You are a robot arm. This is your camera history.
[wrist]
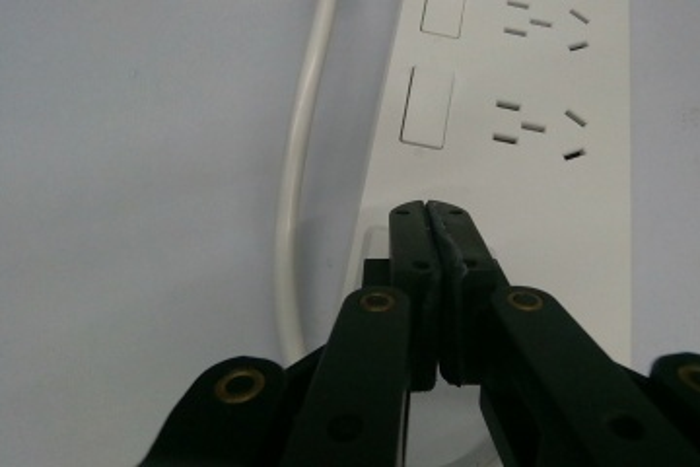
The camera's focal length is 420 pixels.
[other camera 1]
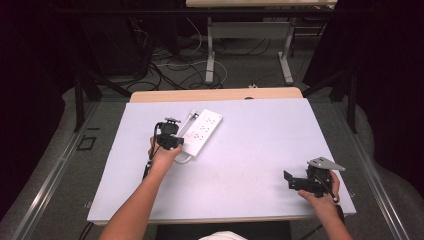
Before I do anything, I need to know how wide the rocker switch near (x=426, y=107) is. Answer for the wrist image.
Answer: 0.5 inches
